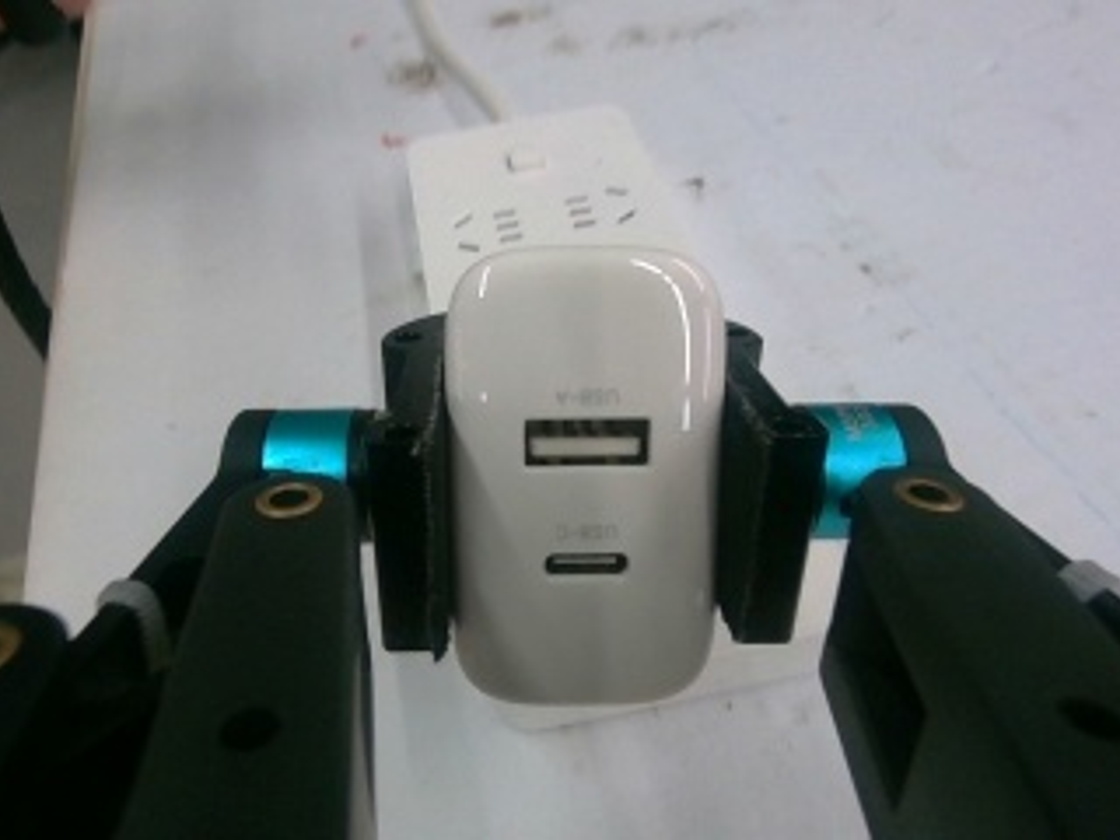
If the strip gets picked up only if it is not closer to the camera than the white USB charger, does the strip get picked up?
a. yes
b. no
a. yes
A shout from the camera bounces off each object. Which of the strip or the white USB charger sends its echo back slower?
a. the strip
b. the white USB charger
a. the strip
